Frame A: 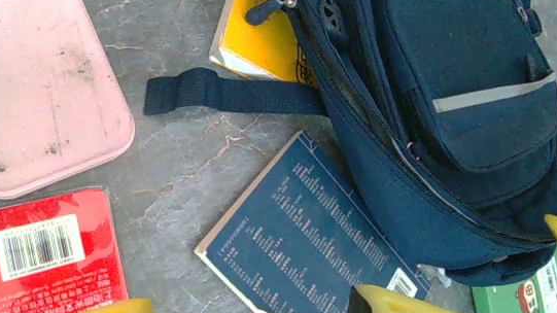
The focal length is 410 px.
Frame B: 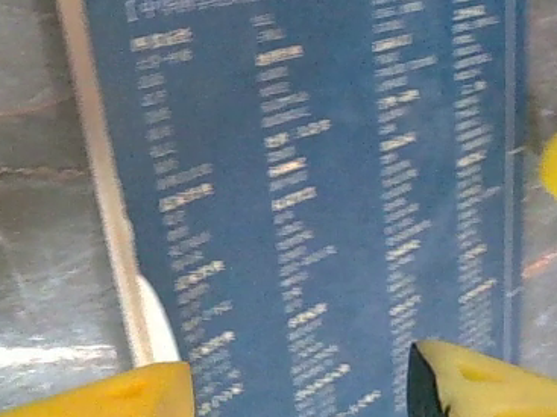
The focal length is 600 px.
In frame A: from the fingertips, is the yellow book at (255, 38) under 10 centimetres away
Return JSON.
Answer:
{"value": false}
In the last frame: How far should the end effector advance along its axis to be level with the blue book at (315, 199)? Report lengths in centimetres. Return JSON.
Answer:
{"value_cm": 5.1}
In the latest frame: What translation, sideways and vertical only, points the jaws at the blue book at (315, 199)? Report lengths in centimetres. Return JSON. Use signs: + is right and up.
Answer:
{"right_cm": 0.3, "up_cm": 0.2}
